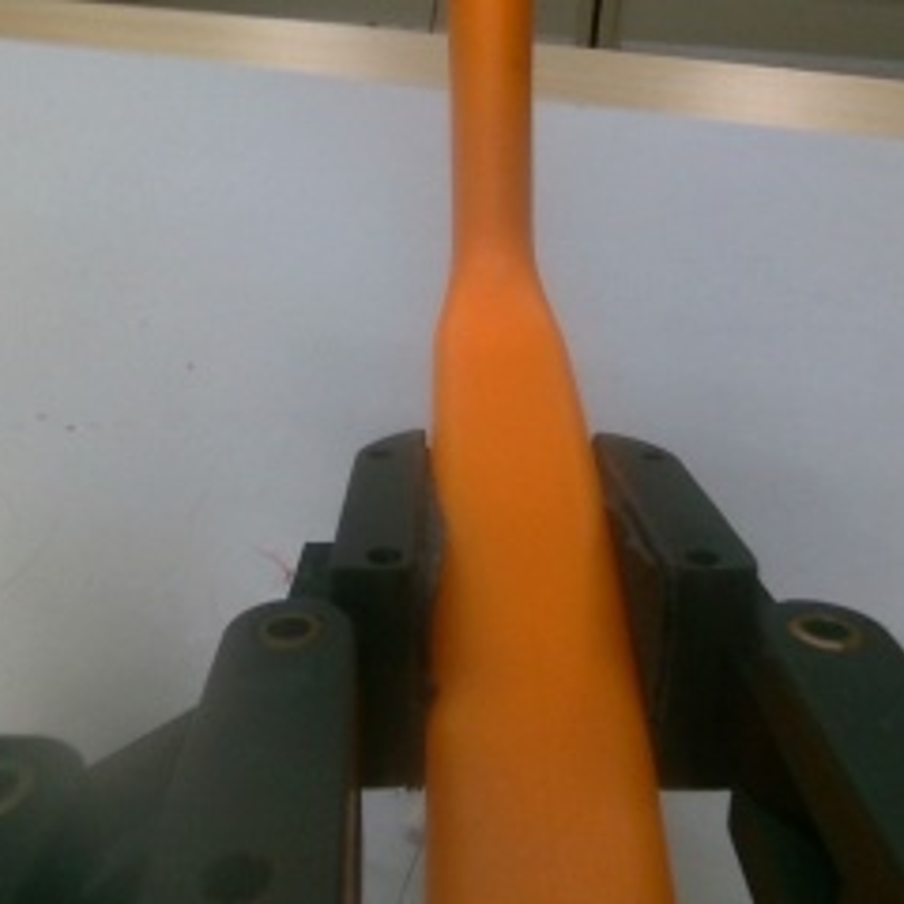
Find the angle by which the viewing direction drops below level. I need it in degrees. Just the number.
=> 49
